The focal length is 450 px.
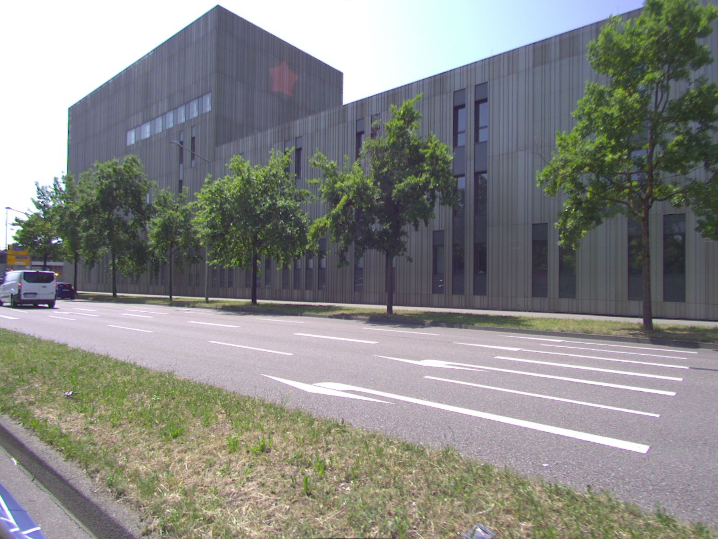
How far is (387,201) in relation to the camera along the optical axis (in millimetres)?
19628

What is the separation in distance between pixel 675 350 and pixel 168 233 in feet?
100

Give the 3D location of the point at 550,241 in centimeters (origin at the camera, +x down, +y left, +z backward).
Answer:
(-133, -950, -2239)

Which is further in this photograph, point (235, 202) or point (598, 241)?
point (235, 202)

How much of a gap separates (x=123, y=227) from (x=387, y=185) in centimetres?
2915

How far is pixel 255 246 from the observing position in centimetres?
2589

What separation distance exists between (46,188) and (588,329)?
162ft

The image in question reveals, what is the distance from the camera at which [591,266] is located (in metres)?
21.2

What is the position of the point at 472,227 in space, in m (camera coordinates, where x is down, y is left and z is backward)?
(-2.31, -6.31, -25.07)

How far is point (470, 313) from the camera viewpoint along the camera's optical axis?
75.5ft

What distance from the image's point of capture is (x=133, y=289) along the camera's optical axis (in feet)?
170

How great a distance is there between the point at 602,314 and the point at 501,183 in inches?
318

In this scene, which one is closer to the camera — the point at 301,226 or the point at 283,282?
the point at 301,226

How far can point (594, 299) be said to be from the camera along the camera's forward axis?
21.1 m

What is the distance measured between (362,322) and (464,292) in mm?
8654

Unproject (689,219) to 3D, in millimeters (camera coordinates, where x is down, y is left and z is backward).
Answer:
(-2025, -13745, -18926)

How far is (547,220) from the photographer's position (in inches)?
886

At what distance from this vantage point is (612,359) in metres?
9.17

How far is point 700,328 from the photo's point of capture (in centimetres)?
1535

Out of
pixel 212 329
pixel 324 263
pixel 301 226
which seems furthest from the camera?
pixel 324 263

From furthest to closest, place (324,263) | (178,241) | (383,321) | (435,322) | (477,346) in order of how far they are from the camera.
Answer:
(178,241)
(324,263)
(383,321)
(435,322)
(477,346)

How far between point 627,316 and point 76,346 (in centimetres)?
2109
